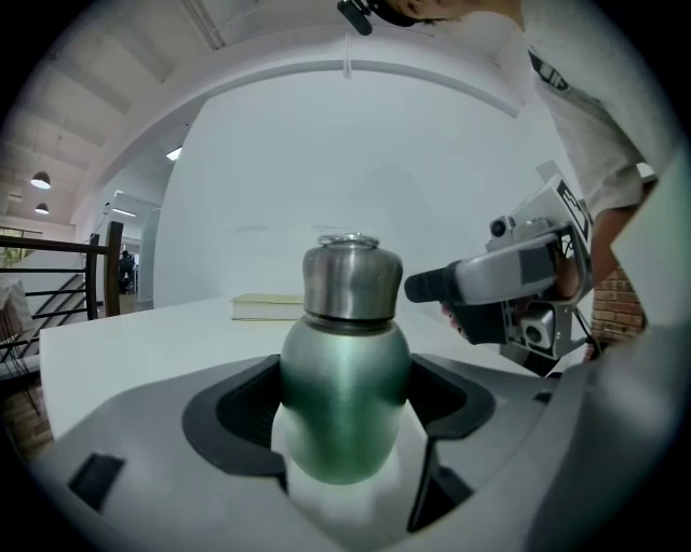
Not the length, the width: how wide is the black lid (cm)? can't see any black lid
I need the width of the silver lid. (Unit: cm) 5.3
